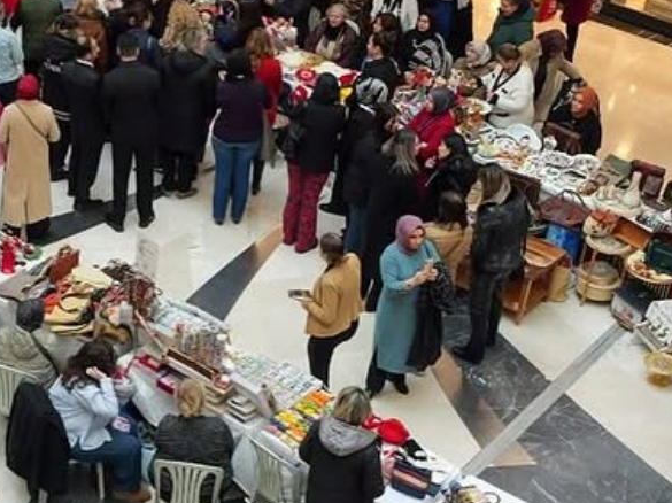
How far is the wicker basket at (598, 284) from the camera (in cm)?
1063.3
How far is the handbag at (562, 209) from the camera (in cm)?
1070.3
